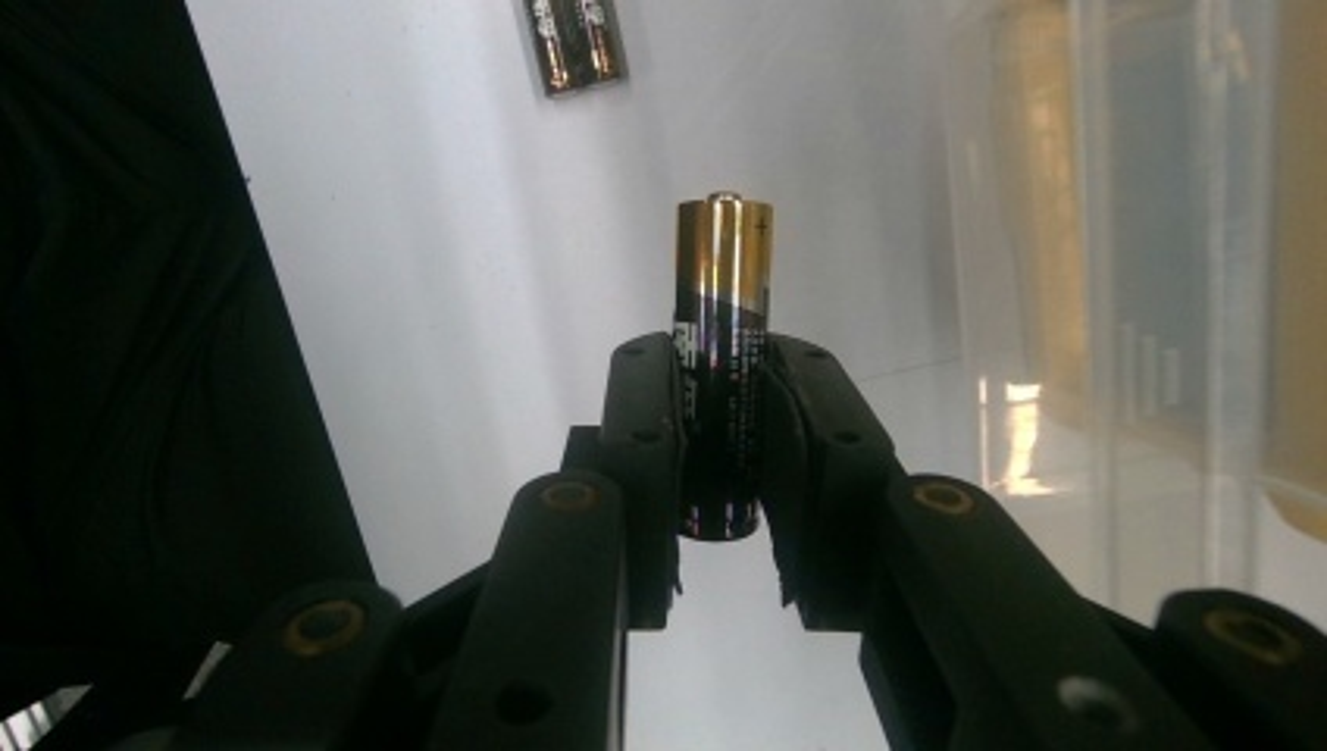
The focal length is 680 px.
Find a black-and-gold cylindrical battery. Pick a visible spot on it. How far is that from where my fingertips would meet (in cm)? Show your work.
Where the fingertips would meet: at (716, 415), depth ≈ 11.2 cm
Black-and-gold cylindrical battery: at (724, 223), depth ≈ 9.7 cm
Forward = object depth - fingertip depth = 9.7 - 11.2 = -1.5 cm
Right of the fingertips ≈ 0.0 cm
Down from the fingertips ≈ -2.8 cm
Total distance = √(forward² + right² + down²) = √((-1.5)² + 0.0² + (-2.8)²) = 3.2 cm
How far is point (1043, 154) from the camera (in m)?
0.24
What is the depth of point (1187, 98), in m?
0.19
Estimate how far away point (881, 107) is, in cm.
25.7
